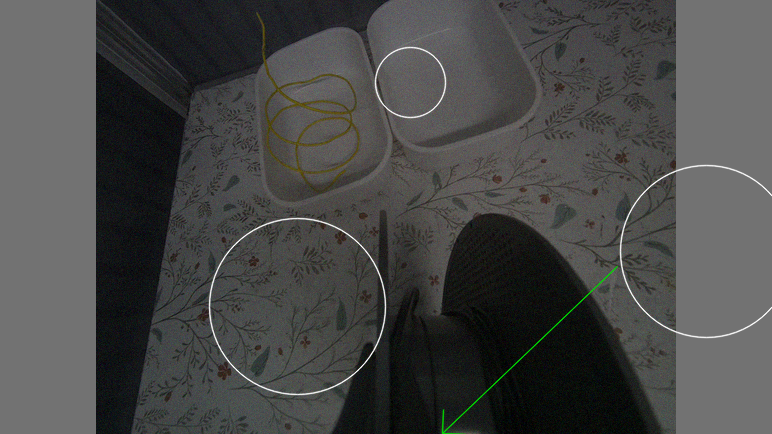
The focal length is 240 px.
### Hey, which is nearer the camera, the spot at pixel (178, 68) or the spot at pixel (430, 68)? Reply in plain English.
The spot at pixel (430, 68) is nearer the lens.

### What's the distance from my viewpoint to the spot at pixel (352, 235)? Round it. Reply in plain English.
I'd say 32 cm.

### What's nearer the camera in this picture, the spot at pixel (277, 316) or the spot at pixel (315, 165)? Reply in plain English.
The spot at pixel (277, 316), it seems.

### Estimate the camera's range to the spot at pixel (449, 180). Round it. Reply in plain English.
32 cm, roughly.

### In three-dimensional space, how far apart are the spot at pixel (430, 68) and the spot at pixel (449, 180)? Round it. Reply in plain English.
Looks like 18 cm.

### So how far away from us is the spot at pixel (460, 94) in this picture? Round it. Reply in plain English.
Estimated at 35 cm.

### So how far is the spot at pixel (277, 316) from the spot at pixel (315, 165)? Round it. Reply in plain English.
Straight line: 20 cm.

